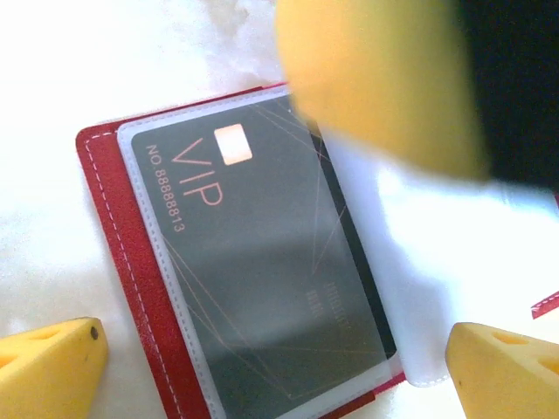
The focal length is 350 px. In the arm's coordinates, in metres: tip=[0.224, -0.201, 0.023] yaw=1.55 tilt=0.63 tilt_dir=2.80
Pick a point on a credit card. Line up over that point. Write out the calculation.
Credit card: at (262, 288)
Where the gripper would land: (274, 335)
Gap right in the image ≈ -0.004 m
Gap up in the image ≈ 0.013 m
Image right, in the arm's axes = (cos(yaw), sin(yaw)) = (cos(1.55), sin(1.55)) = (0.021, 1.000)
Image up, in the arm's axes = (-sin(yaw), cos(yaw)) = (-1.000, 0.021)
Move = gap right × image right + gap up × image up = -0.004 × (0.021, 1.000) + 0.013 × (-1.000, 0.021) = (-0.013, -0.004) m
New position = tip + move = (0.224, -0.201) + (-0.013, -0.004) = (0.211, -0.205) m
Distance to move = √((-0.013)² + (-0.004)²) = 0.014 m
Lined up already (within 0.02 m)? 0.014 < 0.02, so yes
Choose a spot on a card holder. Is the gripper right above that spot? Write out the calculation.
Card holder: at (140, 250)
Where the gripper would land: (274, 335)
Gap right in the image ≈ -0.037 m
Gap up in the image ≈ 0.023 m
Image right, in the arm's axes = (cos(yaw), sin(yaw)) = (cos(1.55), sin(1.55)) = (0.021, 1.000)
Image up, in the arm's axes = (-sin(yaw), cos(yaw)) = (-1.000, 0.021)
Move = gap right × image right + gap up × image up = -0.037 × (0.021, 1.000) + 0.023 × (-1.000, 0.021) = (-0.024, -0.037) m
New position = tip + move = (0.224, -0.201) + (-0.024, -0.037) = (0.200, -0.238) m
Distance to move = √((-0.024)² + (-0.037)²) = 0.044 m
Lined up (within 0.02 m)? 0.044 ≥ 0.02, so no
